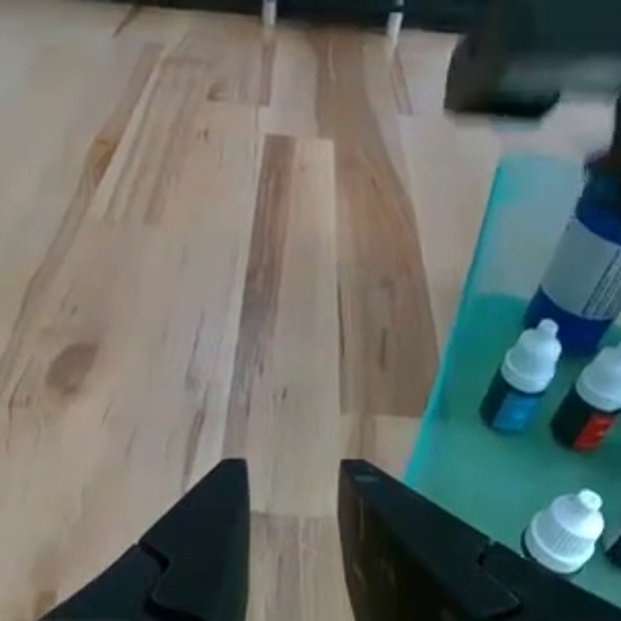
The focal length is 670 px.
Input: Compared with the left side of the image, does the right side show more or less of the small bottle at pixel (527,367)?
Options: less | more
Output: more
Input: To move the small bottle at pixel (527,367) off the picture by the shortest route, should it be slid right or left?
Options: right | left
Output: right
